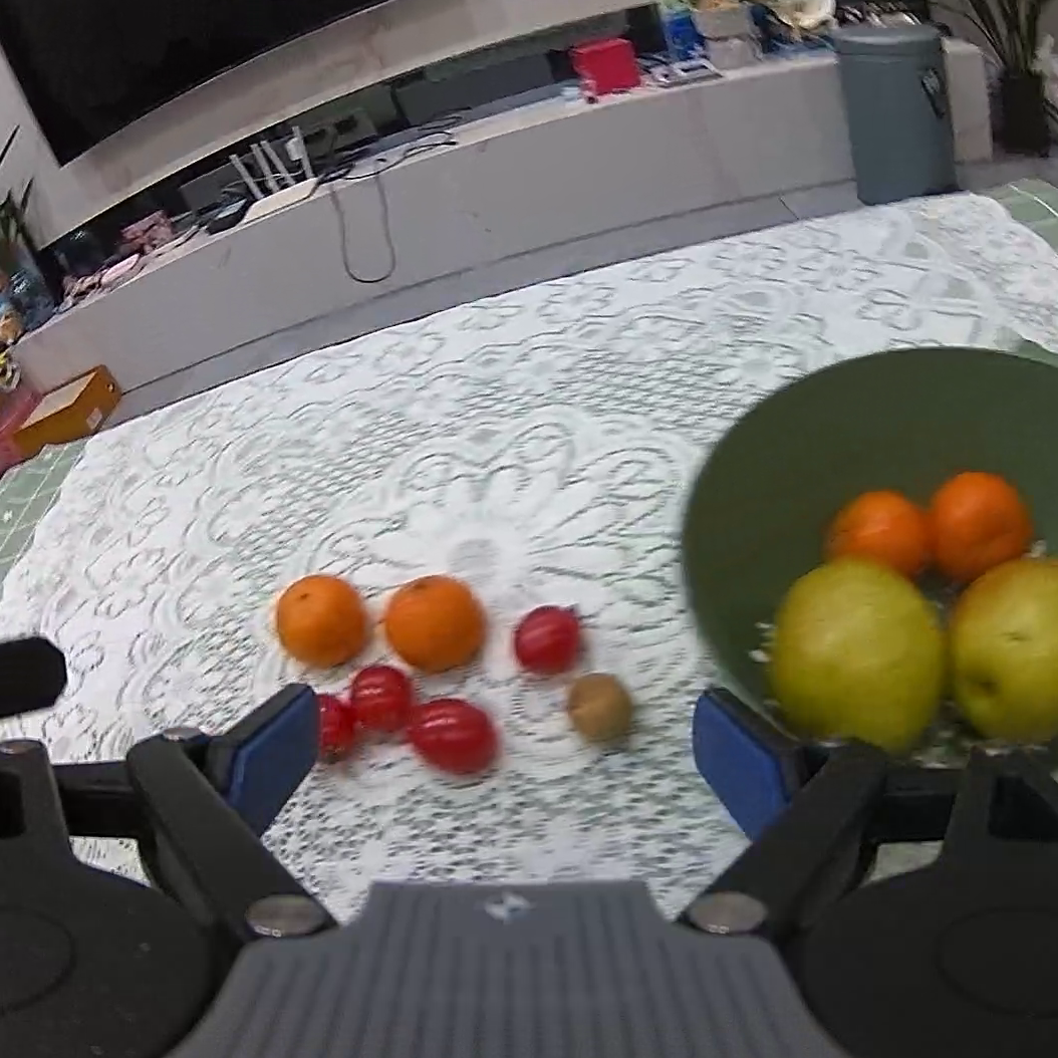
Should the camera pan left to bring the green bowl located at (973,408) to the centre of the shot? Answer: no
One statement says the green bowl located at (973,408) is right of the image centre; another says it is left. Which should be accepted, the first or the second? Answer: the first
